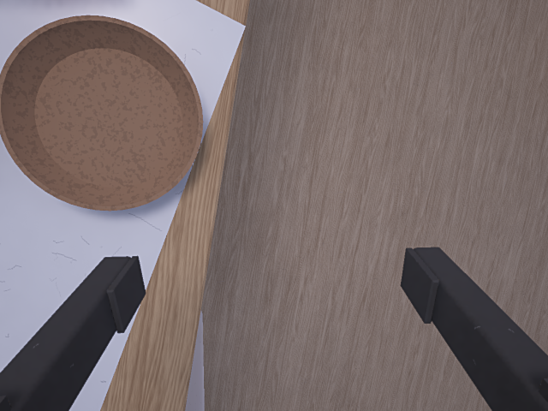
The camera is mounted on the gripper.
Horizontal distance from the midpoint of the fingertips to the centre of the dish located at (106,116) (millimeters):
108
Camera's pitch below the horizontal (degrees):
75
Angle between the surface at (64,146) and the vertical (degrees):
90
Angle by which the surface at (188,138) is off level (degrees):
51
